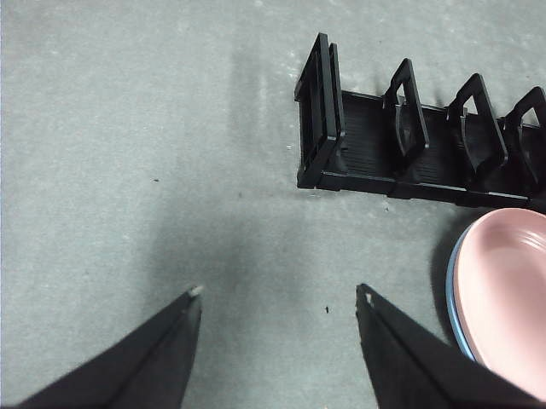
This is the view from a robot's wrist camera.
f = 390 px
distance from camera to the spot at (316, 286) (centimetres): 32.5
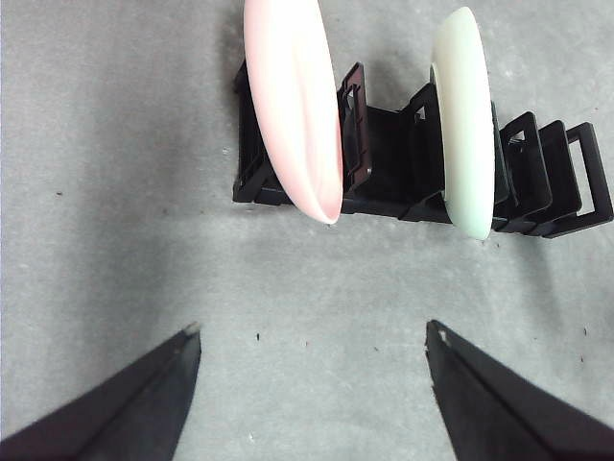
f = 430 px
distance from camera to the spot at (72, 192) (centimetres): 32.1
